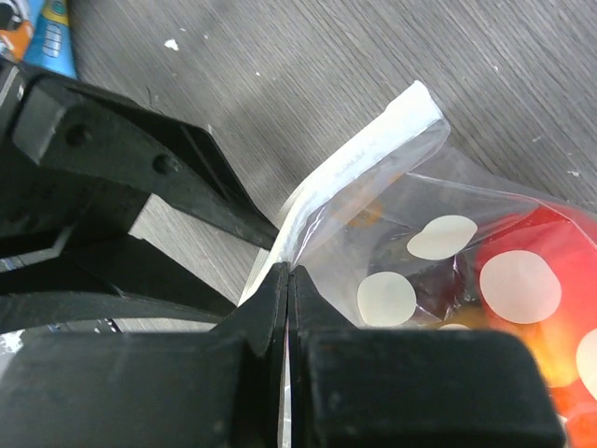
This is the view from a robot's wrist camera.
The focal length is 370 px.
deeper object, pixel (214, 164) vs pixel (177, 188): pixel (214, 164)
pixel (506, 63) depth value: 19.2 centimetres
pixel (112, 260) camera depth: 17.2 centimetres
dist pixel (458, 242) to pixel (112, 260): 18.4 centimetres
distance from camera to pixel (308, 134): 23.2 centimetres
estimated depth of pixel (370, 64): 21.3 centimetres
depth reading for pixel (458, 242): 20.9 centimetres
